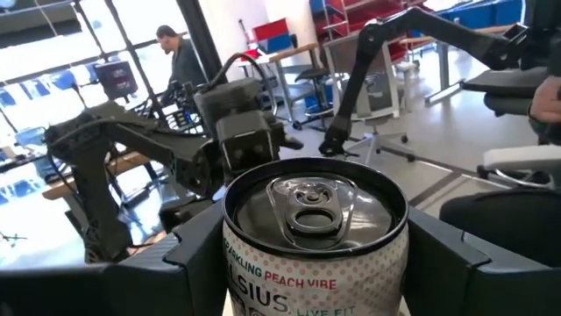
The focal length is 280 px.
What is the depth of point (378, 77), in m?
2.172
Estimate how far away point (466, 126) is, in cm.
277.7
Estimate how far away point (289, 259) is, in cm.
6.8
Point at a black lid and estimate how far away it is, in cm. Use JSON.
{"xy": [310, 210], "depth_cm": 8.4}
